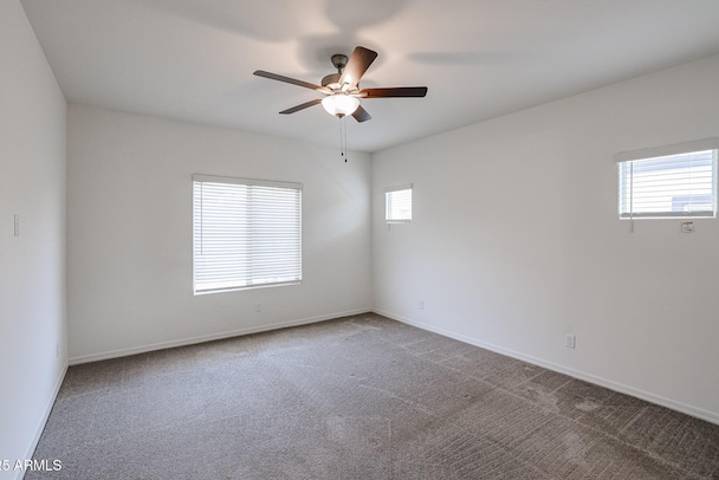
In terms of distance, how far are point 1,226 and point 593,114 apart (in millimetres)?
4330

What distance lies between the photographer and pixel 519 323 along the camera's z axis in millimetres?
3789

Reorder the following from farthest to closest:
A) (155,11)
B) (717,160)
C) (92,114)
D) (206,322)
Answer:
1. (206,322)
2. (92,114)
3. (717,160)
4. (155,11)

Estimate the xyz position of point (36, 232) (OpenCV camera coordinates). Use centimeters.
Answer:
(-225, -5, 237)

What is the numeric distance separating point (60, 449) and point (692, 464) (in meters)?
3.90

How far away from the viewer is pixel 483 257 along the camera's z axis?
4153 millimetres

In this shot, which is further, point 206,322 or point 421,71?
point 206,322

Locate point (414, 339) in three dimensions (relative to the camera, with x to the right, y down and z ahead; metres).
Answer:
(0.69, 1.26, 4.39)

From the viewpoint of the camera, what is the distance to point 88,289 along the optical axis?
3.58 m

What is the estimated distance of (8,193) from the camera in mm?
1813

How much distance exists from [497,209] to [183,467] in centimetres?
368

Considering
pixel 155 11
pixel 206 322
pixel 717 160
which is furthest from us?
pixel 206 322

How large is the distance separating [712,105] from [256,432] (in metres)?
4.06

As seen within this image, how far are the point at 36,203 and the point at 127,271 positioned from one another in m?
1.58

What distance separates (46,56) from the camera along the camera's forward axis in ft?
8.35

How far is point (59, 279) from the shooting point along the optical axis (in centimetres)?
315

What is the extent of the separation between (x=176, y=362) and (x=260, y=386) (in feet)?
3.81

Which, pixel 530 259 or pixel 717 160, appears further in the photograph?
pixel 530 259

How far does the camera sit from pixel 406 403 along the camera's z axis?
9.25 ft

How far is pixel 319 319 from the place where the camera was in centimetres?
522

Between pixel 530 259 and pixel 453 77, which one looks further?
pixel 530 259

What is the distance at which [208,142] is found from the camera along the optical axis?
14.0 ft

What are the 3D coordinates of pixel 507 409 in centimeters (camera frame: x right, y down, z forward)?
(115, 132, 273)
